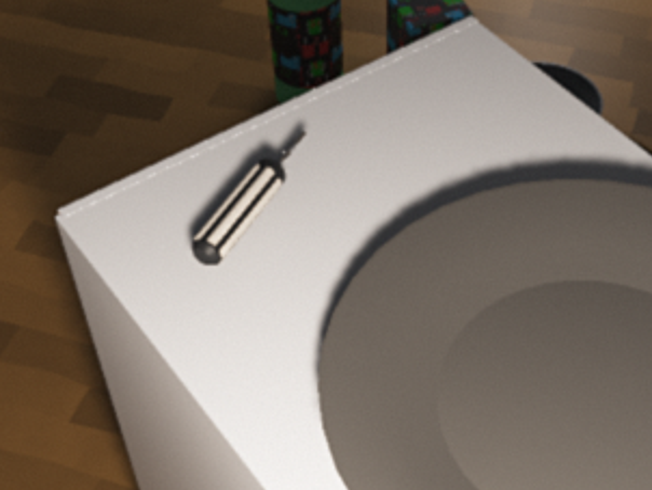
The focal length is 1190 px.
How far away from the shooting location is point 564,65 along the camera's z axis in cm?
150.5

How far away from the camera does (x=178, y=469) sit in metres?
0.71

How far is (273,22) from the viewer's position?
1.43 m

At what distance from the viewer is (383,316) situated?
59.4 centimetres

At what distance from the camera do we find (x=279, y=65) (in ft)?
4.83

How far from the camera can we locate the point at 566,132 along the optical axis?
2.306 feet

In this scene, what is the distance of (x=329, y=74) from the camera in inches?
58.03
